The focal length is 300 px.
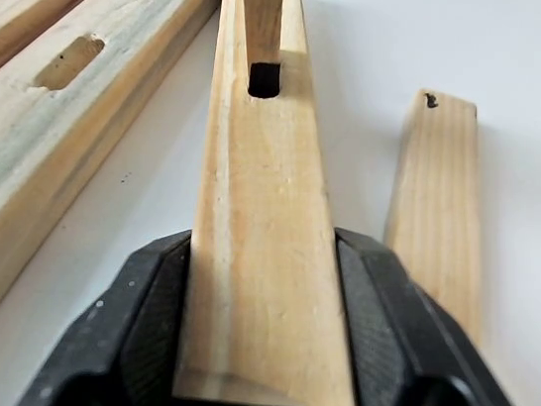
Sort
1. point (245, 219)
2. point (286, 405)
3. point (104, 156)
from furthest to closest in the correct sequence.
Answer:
point (104, 156)
point (245, 219)
point (286, 405)

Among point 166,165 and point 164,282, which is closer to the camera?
point 164,282

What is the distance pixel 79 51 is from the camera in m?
0.108

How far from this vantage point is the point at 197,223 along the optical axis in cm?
8.4

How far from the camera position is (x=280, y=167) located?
0.093 meters

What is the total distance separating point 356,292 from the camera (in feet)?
0.229

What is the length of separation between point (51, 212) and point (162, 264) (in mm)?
50

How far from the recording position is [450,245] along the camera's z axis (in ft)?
0.299

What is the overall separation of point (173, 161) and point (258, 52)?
0.049m

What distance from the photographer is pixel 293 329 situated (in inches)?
2.66

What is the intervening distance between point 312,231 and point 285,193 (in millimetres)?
14

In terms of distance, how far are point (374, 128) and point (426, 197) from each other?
4.2 cm

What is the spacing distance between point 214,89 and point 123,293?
75 millimetres

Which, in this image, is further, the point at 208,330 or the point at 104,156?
the point at 104,156

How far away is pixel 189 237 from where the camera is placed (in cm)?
8.6

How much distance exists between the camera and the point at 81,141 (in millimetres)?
96

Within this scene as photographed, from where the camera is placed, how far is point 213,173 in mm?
91

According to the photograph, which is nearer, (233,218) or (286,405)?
(286,405)

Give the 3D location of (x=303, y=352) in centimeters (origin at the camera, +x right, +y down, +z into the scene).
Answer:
(0.7, 3.3, 6.5)

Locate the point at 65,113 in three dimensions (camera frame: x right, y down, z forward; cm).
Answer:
(-6.1, -2.6, 9.2)

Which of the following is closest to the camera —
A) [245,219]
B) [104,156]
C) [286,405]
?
[286,405]

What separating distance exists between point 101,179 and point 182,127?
0.122 feet

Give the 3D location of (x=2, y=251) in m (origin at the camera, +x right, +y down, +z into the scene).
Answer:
(-0.069, 0.012, 0.078)
